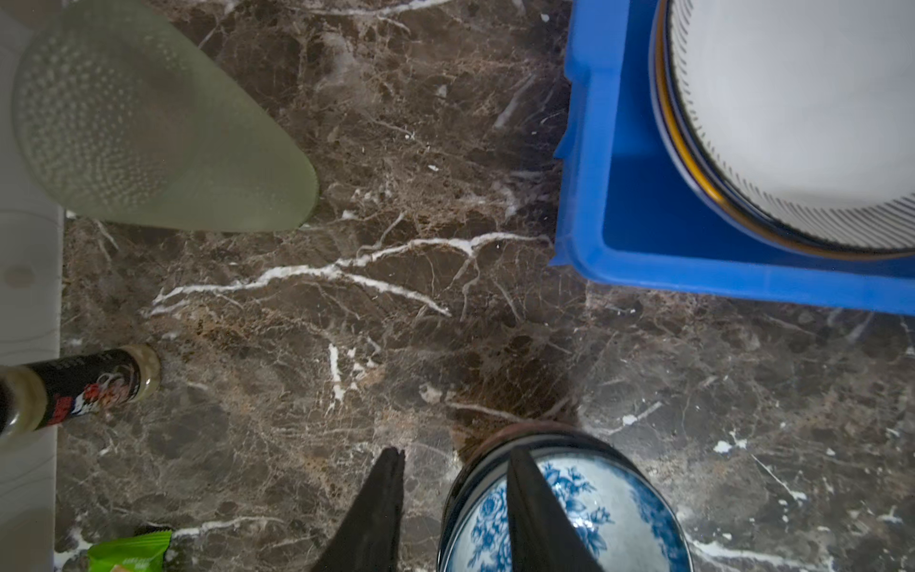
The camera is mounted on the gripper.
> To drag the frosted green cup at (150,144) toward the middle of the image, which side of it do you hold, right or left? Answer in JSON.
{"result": "right"}
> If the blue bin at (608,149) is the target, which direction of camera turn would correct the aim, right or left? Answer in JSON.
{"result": "right"}
